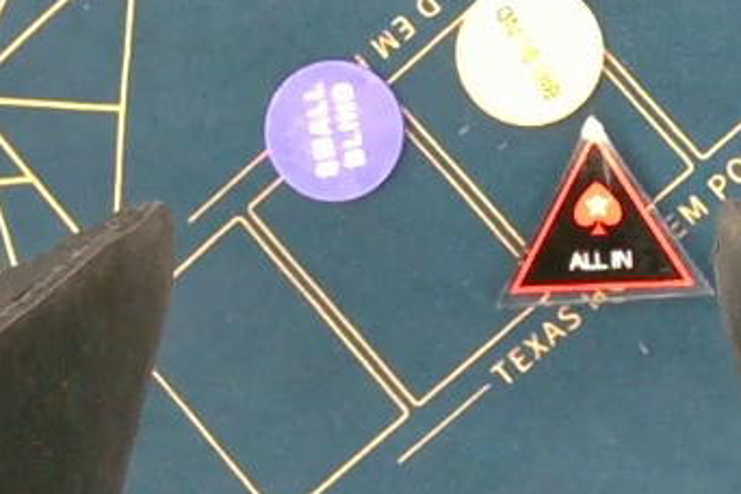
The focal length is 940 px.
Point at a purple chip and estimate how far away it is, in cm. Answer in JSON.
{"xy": [332, 131], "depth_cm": 31.9}
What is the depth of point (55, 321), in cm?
10.8
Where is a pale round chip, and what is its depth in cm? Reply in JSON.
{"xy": [527, 53], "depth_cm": 31.2}
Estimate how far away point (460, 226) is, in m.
0.317
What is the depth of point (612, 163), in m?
0.306
